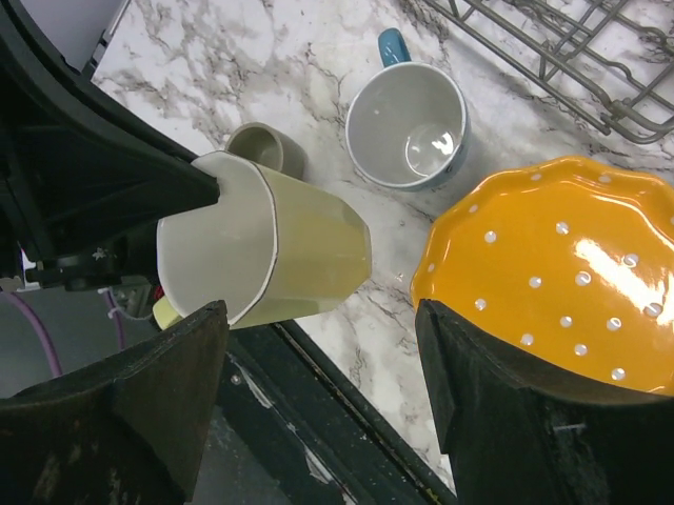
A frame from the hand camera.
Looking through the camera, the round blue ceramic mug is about 0.35 m away.
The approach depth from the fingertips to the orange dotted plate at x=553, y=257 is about 0.10 m.
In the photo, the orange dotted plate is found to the right of the gripper.
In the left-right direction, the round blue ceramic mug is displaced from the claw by 0.06 m right.
